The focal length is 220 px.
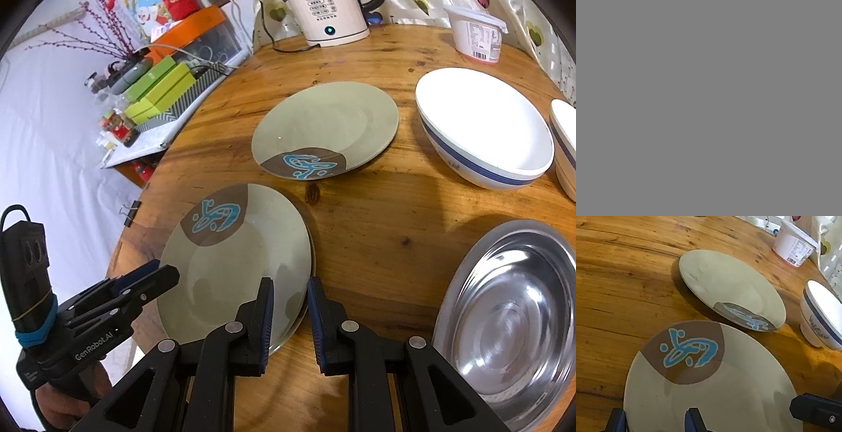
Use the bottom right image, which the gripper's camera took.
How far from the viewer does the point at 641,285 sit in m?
0.225

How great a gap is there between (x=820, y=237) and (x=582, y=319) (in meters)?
0.755

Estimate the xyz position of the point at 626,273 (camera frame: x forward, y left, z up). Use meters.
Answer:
(0.229, 0.090, 0.059)

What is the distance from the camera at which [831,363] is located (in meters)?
0.305

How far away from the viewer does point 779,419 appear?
16.5 cm

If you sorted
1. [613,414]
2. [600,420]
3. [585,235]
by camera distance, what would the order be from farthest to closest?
[585,235], [600,420], [613,414]

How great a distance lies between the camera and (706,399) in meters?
0.156

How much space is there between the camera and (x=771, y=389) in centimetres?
18.4

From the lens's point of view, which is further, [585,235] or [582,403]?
[585,235]

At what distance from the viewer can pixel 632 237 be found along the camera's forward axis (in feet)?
0.958

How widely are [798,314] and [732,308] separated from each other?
165mm

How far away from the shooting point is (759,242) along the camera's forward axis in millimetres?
543

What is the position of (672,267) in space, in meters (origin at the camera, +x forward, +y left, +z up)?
(0.273, 0.044, 0.073)

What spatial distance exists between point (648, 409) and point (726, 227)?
492 millimetres

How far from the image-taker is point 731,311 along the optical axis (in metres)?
0.232

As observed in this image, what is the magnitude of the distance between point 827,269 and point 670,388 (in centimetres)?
90.7

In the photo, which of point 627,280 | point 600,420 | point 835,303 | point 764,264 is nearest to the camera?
point 600,420

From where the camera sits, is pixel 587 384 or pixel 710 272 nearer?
pixel 587 384

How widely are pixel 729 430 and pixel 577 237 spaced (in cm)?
29.6

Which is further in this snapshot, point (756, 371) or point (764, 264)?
point (764, 264)

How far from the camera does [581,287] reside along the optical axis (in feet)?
0.619

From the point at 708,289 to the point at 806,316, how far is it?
0.139 m

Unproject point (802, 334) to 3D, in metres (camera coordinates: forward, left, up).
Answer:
(0.311, -0.144, -0.011)
